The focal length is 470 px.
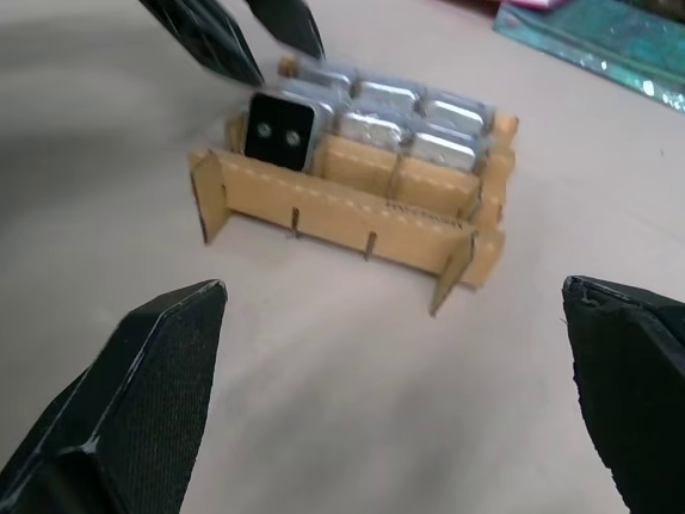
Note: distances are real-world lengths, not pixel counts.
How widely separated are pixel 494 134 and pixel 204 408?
29.7 cm

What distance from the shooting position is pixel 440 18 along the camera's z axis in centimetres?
55.5

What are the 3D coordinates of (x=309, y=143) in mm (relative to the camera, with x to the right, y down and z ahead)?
(-19, -64, 268)

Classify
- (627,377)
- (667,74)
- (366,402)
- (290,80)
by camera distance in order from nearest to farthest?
(627,377) → (366,402) → (290,80) → (667,74)

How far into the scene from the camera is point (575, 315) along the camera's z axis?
0.093m

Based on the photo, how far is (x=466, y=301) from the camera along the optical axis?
270 millimetres

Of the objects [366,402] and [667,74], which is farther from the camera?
[667,74]

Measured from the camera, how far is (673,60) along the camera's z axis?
1.608 ft

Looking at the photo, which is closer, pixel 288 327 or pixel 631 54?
pixel 288 327

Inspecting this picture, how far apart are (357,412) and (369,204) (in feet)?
0.361

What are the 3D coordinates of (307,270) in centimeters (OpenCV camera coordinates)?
(-2.0, 0.7, 27.0)

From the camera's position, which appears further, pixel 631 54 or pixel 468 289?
pixel 631 54

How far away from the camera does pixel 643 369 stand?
7.0 cm

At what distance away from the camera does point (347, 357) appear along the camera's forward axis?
235mm

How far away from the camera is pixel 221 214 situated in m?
0.274

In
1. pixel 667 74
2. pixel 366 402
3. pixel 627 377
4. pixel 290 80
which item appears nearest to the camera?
pixel 627 377

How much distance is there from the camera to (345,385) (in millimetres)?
225

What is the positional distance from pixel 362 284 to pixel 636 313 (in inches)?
7.80

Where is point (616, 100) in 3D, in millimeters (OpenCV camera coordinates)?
(280, -160, 477)

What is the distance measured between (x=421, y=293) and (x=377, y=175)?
7.7cm

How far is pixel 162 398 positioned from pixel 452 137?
263 millimetres

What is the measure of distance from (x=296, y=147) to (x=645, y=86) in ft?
1.375

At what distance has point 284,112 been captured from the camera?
268mm
